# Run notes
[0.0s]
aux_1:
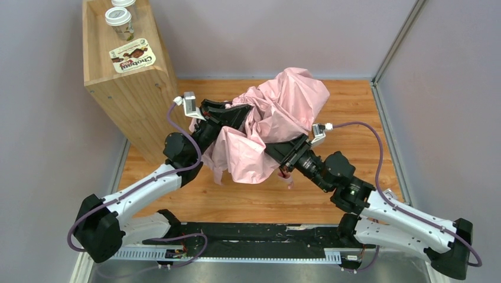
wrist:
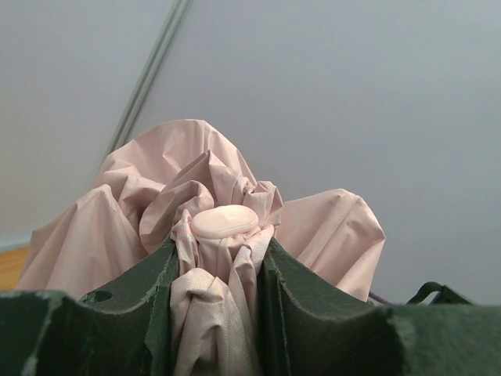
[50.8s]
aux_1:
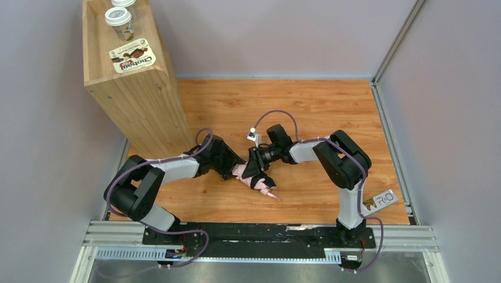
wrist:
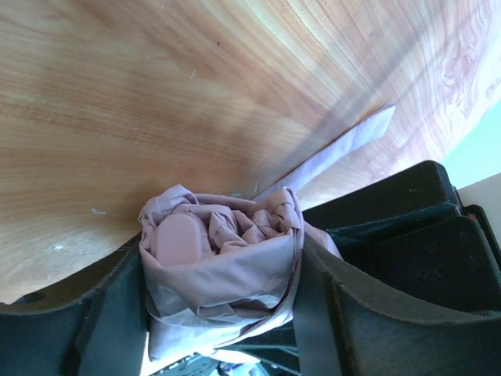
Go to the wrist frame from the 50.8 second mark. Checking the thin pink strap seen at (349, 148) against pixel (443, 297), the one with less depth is pixel (443, 297).
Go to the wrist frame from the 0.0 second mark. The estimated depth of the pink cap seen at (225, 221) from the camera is 4.7 inches.
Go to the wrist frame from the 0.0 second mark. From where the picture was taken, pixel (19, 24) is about 20.4 inches away.
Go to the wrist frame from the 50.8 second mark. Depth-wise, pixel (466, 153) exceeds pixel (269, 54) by 21.6 inches.
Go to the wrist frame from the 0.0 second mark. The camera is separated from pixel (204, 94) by 32.4 inches.
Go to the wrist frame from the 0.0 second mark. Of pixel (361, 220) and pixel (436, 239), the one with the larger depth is pixel (436, 239).
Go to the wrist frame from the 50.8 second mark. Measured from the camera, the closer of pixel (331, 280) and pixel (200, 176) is pixel (331, 280).
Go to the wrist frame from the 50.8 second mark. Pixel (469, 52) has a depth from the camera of 11.6 inches.
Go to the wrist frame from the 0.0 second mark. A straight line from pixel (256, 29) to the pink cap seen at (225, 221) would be 30.2 inches long.
